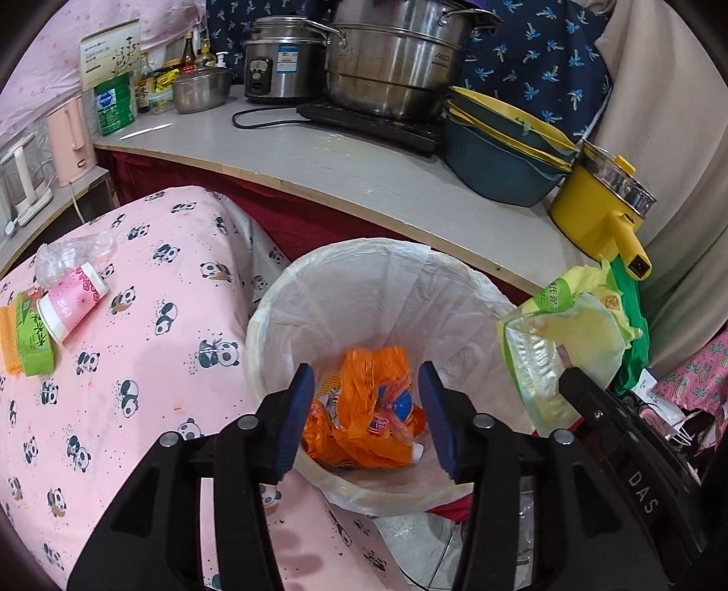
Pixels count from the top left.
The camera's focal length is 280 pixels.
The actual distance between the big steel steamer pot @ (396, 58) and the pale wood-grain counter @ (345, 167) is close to 0.230 m.
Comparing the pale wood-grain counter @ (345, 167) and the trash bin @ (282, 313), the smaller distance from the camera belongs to the trash bin.
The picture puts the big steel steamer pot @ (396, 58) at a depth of 0.340 m.
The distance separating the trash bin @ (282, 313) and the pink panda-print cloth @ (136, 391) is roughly 0.151 m.
